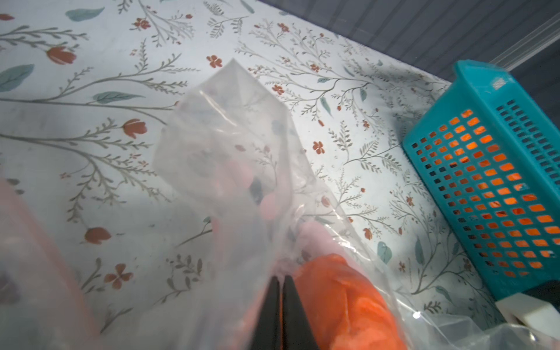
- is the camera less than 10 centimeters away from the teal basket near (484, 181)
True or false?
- False.
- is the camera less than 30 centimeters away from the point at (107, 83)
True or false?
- True.
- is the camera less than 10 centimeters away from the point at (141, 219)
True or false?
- False.
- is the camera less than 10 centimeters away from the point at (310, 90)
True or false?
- False.
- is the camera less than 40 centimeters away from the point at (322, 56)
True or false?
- True.
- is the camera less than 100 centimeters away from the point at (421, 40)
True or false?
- True.
